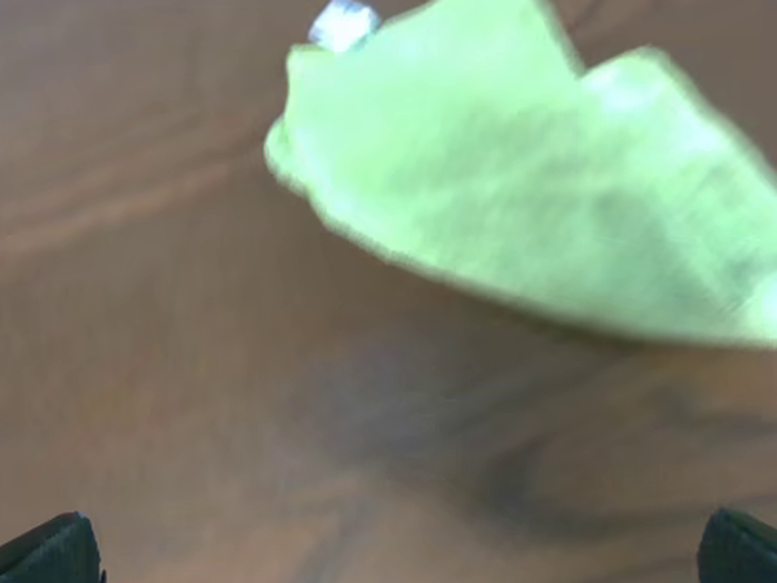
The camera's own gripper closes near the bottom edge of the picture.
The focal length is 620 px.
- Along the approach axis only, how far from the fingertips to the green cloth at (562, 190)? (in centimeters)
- Approx. 19.8 cm.
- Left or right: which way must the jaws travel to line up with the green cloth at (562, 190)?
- Right.
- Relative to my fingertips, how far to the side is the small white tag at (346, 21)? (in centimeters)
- 2.5 cm to the left.
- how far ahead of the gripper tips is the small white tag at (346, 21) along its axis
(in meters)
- Approx. 0.290 m.
